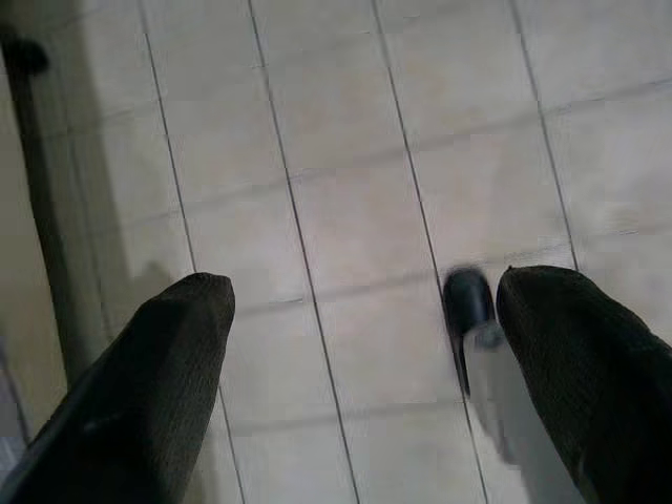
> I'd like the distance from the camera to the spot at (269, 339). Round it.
73 centimetres
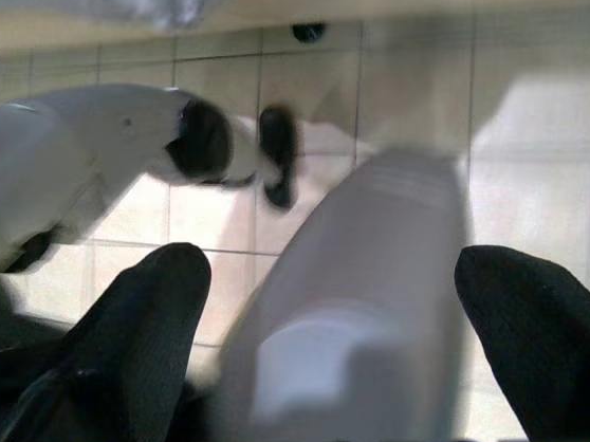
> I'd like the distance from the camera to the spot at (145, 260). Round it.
9 centimetres
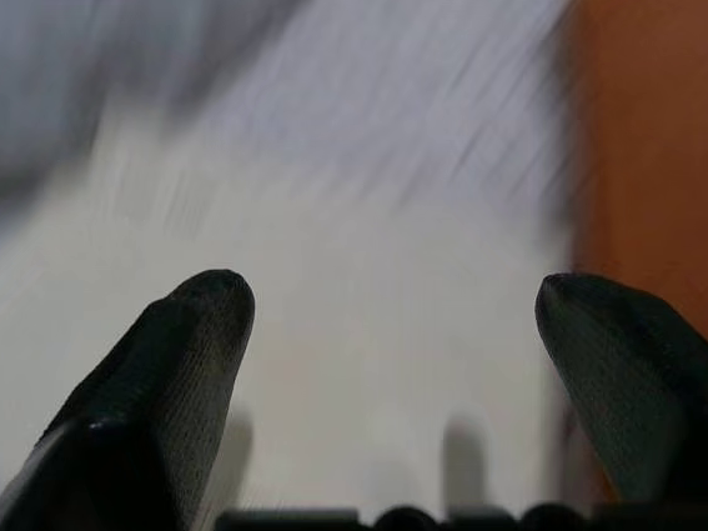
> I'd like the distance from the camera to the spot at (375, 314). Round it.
19 centimetres
